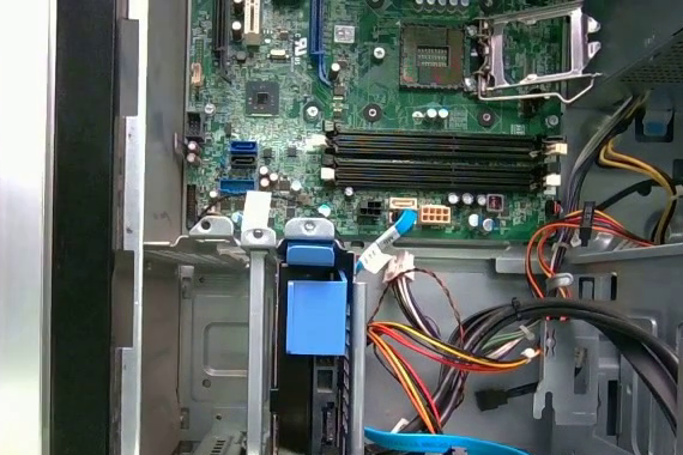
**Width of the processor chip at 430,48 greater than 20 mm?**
Yes

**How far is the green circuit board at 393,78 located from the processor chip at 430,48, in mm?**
I get 31 mm.

